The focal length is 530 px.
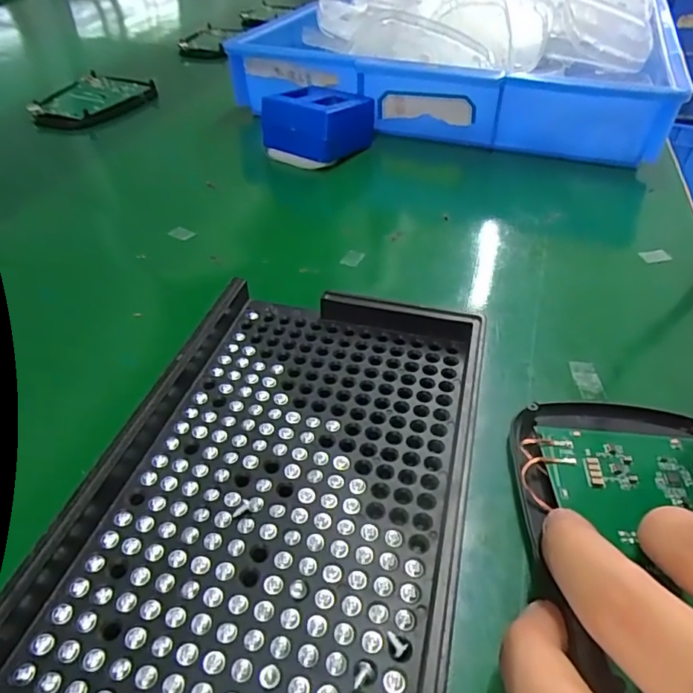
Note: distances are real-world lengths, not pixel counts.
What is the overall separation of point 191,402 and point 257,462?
3.1 centimetres

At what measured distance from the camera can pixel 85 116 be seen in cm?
37.8

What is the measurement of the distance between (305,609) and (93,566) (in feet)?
0.167

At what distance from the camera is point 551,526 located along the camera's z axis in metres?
0.128

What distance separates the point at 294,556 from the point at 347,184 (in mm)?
306

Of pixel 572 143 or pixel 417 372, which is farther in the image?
pixel 572 143

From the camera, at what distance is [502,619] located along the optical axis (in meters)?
0.133

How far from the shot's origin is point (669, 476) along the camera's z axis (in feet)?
0.496

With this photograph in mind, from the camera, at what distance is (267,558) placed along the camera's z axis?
12.6cm

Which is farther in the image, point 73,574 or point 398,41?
point 398,41

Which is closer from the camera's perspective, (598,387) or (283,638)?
(283,638)

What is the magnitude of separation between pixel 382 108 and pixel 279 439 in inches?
10.80

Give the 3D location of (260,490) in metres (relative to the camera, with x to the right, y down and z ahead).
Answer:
(-0.022, 0.037, 0.139)

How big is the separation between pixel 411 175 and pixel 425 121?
36 mm

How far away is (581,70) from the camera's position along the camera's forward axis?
1.227 feet

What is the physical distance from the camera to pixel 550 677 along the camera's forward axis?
97 millimetres

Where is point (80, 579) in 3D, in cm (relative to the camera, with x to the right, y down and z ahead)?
(-6.0, 5.3, 12.1)

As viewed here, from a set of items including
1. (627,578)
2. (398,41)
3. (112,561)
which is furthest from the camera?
(398,41)

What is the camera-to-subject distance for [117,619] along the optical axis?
115 mm

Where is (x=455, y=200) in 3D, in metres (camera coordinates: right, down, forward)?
(0.075, -0.101, 0.369)

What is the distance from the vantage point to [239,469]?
0.472 feet

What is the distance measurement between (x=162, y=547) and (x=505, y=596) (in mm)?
87

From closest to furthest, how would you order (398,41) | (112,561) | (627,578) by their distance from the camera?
(627,578), (112,561), (398,41)
